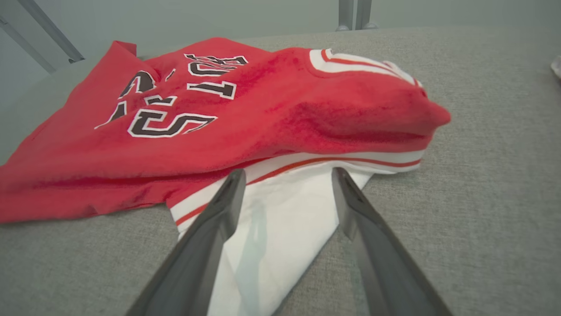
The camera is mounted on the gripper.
How far does the white sleeve located at <281, 219> lie from the point of view of this shot, in m? Roughly is fine. Just the number.
=> 0.13
Distance from camera to the spot at pixel <105, 184>: does it exceed 0.08 metres?
=> yes
Report the point-to-point distance between the spot at pixel <105, 184> and the white sleeve located at <281, 219>. Give it in m. Roughly is fine. Just the number.
=> 0.13
is the spot at pixel <81, 91> nearer to camera compared to the spot at pixel <55, 130>
=> no
Range to the spot at pixel <90, 43>, in m? Roughly is fine. Just the number.
=> 0.76
Does the gap between the lens and the spot at pixel <82, 12> exceed 0.4 metres?
=> yes
Range to the spot at pixel <483, 248>, in m? Roughly is fine. Just the number.
=> 0.11
How far from the spot at pixel <483, 248> is the spot at pixel <82, 12>, in m? Roughly is fine. Just the number.
=> 1.06
